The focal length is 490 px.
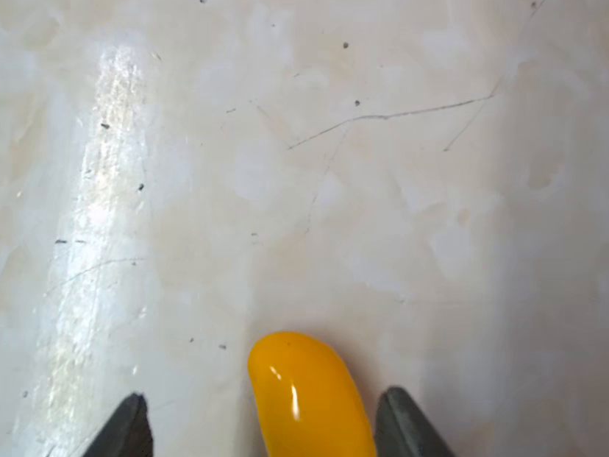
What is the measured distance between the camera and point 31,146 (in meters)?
0.143

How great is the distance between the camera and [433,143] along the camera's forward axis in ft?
0.482

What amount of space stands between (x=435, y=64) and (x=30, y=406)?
147mm

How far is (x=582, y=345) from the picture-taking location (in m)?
0.144

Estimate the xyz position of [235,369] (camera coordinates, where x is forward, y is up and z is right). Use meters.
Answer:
(0.141, -0.034, -0.019)

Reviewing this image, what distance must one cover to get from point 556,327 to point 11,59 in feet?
0.579

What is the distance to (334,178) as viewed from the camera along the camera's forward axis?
14.5 cm

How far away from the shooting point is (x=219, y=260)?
14.2cm

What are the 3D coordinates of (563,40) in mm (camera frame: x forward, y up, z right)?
(151, 54, 79)

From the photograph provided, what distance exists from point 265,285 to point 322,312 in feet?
0.056

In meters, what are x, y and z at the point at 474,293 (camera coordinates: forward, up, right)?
(0.144, -0.015, 0.046)

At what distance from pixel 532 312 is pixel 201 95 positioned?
110mm

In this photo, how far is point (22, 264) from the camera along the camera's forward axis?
14.0cm

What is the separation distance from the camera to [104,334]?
0.140m

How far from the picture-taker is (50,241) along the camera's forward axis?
14.1 centimetres

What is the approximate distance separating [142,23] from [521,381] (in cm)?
14.5

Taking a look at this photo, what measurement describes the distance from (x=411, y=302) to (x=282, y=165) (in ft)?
0.166

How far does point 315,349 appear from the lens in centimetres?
12.7
